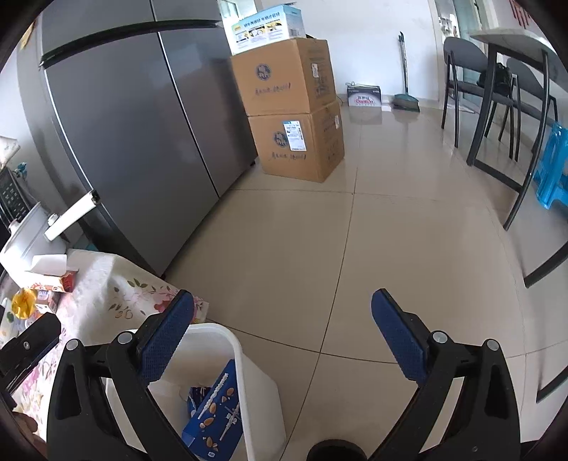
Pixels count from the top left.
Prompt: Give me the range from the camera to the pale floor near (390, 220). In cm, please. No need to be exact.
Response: 67 centimeters.

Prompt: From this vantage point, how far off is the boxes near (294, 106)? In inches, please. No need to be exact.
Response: 28 inches.

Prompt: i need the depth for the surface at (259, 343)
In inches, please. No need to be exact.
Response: 18 inches.

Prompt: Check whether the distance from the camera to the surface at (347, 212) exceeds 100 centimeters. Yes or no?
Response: No.

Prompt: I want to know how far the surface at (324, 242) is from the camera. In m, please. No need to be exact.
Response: 0.66 meters.

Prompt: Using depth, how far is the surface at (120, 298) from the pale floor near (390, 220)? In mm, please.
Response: 757 millimeters.

